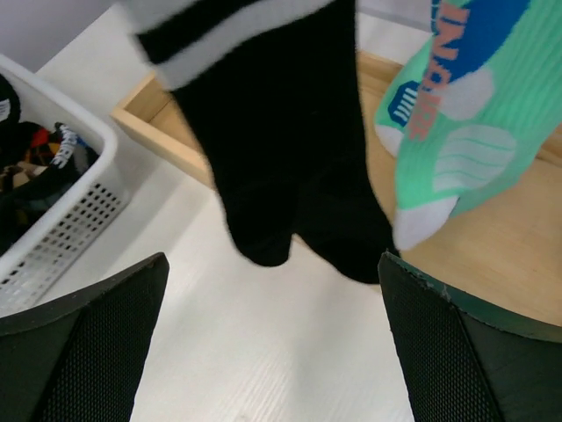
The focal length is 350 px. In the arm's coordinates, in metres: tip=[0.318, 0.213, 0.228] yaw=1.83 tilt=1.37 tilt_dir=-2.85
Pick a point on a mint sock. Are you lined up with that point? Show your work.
Mint sock: at (488, 105)
Spot straight below the gripper: (308, 337)
Gap right in the picture ≈ 0.101 m
Gap up in the picture ≈ 0.064 m
Picture right, in the arm's axes = (cos(yaw), sin(yaw)) = (cos(1.83), sin(1.83)) = (-0.256, 0.967)
Picture up, in the arm's axes = (-sin(yaw), cos(yaw)) = (-0.967, -0.256)
Move = gap right * picture right + gap up * picture up = 0.101 * (-0.256, 0.967) + 0.064 * (-0.967, -0.256) = (-0.088, 0.081) m
New position = tip + move = (0.318, 0.213) + (-0.088, 0.081) = (0.230, 0.294) m
Length of the move = sqrt((-0.088)^2 + 0.081^2) = 0.120 m
Lined up (within 0.02 m)? 0.120 >= 0.02, so no
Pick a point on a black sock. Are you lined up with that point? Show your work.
Black sock: at (268, 98)
Spot straight below the gripper: (308, 337)
Gap right in the picture ≈ 0.006 m, ignoring height (the point only appears left of the landing spot because of the viewpoint)
Gap up in the picture ≈ 0.040 m
Picture right, in the arm's axes = (cos(yaw), sin(yaw)) = (cos(1.83), sin(1.83)) = (-0.256, 0.967)
Picture up, in the arm's axes = (-sin(yaw), cos(yaw)) = (-0.967, -0.256)
Move = gap right * picture right + gap up * picture up = 0.006 * (-0.256, 0.967) + 0.040 * (-0.967, -0.256) = (-0.040, -0.004) m
New position = tip + move = (0.318, 0.213) + (-0.040, -0.004) = (0.278, 0.209) m
Length of the move = sqrt((-0.040)^2 + (-0.004)^2) = 0.040 m
Lined up (within 0.02 m)? 0.040 >= 0.02, so no
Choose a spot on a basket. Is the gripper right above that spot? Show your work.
Basket: at (51, 245)
Spot straight below the gripper: (308, 337)
Gap right in the picture ≈ -0.262 m
Gap up in the picture ≈ 0.086 m
Picture right, in the arm's axes = (cos(yaw), sin(yaw)) = (cos(1.83), sin(1.83)) = (-0.256, 0.967)
Picture up, in the arm's axes = (-sin(yaw), cos(yaw)) = (-0.967, -0.256)
Move = gap right * picture right + gap up * picture up = -0.262 * (-0.256, 0.967) + 0.086 * (-0.967, -0.256) = (-0.016, -0.275) m
New position = tip + move = (0.318, 0.213) + (-0.016, -0.275) = (0.302, -0.062) m
Length of the move = sqrt((-0.016)^2 + (-0.275)^2) = 0.275 m
Lined up (within 0.02 m)? 0.275 >= 0.02, so no
